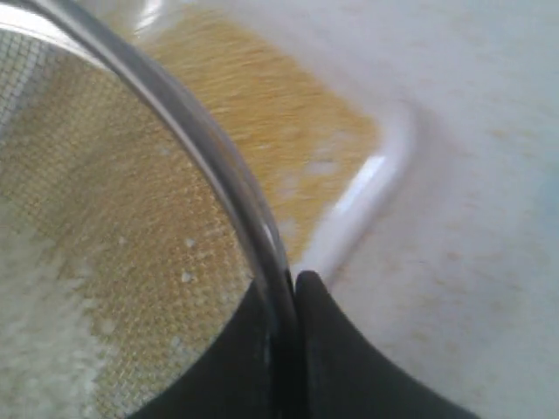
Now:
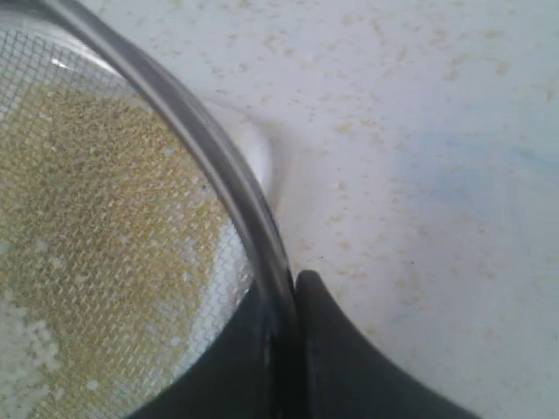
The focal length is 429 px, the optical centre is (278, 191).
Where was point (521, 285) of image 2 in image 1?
out of view
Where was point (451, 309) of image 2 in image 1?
[547, 351]
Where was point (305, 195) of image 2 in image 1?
[426, 192]
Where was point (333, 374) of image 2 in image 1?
on the gripper
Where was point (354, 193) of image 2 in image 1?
[481, 203]
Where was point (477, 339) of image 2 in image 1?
out of view
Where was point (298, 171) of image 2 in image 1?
[426, 164]
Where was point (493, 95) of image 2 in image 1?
out of view
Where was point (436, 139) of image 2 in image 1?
out of view
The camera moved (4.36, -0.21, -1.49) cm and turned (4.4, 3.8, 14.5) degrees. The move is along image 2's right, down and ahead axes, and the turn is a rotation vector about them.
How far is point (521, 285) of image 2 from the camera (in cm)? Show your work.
Match in image 1: out of view, so can't triangulate
Estimated depth ~ 22.9 cm
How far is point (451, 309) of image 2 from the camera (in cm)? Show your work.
Match in image 1: (547, 351)
Lens distortion: small
Corrected for the turn = (547, 351) rotated by (-4.4, -3.8, -14.5) degrees = (550, 313)
Parallax in x = 550 - 451 = 99 px
Pixels from centre = 550 - 278 = 272 px
Depth = (focal length * move right - pixels from centre * move ahead) / parallax = (429 * 4.36 - 272 * (-1.49)) / 99 = (1870.44 - (-405.28)) / 99 = 2275.72 / 99 = 23.0 cm
